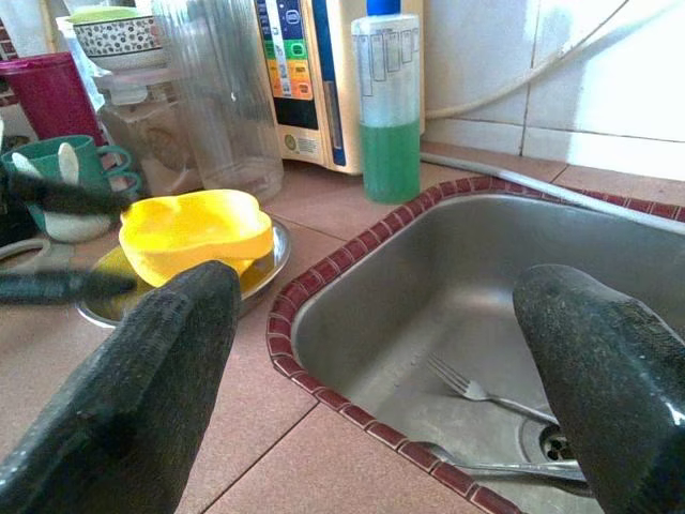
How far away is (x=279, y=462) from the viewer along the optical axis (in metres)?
0.219

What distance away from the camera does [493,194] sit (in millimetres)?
472

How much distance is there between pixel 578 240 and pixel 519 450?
0.690 ft

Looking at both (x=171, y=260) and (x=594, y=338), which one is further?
(x=171, y=260)

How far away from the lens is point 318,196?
1.615 feet

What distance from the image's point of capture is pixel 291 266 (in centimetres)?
37.7

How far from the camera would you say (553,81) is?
47.1 centimetres

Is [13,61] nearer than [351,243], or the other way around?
[351,243]

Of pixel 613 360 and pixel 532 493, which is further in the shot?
pixel 532 493

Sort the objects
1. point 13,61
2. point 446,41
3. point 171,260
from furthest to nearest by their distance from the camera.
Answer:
point 13,61, point 446,41, point 171,260

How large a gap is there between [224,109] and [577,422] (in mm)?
444

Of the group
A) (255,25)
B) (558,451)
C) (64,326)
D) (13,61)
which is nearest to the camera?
(64,326)

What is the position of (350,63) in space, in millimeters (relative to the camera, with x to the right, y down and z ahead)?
(9, -182, 413)

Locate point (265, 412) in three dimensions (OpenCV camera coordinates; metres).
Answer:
(-0.043, 0.092, 0.247)

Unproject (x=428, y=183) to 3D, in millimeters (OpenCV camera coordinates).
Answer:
(99, -79, 492)

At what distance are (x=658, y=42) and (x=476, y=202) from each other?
0.713 ft

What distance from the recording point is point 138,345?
0.064m

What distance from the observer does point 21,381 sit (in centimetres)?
28.9

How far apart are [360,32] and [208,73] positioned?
6.18 inches

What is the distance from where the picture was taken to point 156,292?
0.077 metres

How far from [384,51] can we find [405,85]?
3.5 centimetres

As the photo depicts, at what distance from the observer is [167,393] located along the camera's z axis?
64 mm

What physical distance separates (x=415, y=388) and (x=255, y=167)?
0.962ft
